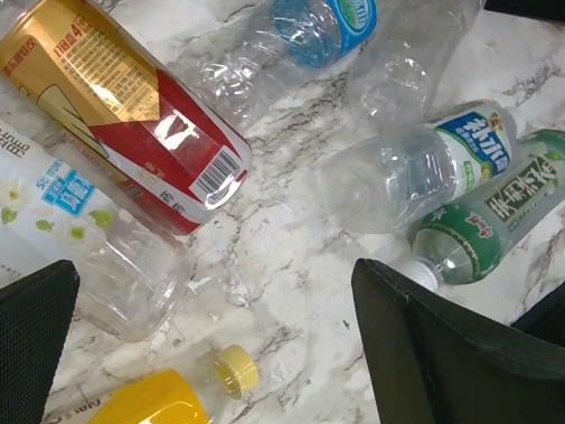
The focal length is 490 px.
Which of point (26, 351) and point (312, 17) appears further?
point (312, 17)

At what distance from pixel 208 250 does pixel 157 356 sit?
0.077 meters

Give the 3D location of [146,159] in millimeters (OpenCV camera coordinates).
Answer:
(-71, -27, 247)

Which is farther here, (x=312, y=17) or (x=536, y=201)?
(x=536, y=201)

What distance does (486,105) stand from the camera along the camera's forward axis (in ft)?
1.306

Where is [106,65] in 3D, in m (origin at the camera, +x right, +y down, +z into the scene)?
(-0.089, -0.074, 0.236)

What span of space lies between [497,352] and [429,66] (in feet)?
1.338

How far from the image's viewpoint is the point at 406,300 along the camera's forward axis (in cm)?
11.0

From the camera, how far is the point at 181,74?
322 millimetres

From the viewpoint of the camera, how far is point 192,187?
0.255 m

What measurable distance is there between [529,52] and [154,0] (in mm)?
395

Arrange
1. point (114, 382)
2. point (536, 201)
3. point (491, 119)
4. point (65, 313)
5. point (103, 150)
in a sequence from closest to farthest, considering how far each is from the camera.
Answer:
1. point (65, 313)
2. point (103, 150)
3. point (114, 382)
4. point (491, 119)
5. point (536, 201)

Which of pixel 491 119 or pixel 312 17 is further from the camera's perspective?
pixel 491 119

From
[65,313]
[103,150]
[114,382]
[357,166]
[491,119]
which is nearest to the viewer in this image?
[65,313]

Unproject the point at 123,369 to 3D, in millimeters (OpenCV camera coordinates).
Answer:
(-100, 99, 297)

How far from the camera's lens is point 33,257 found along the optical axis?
0.221m

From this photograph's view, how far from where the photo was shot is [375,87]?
1.355 ft

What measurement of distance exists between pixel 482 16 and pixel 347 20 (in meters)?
0.231

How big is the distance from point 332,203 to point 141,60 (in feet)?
0.614

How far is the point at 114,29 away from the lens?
0.245 meters

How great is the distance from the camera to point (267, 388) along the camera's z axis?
0.348 m

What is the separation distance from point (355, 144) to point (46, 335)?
29.0cm

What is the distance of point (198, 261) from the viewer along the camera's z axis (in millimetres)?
325
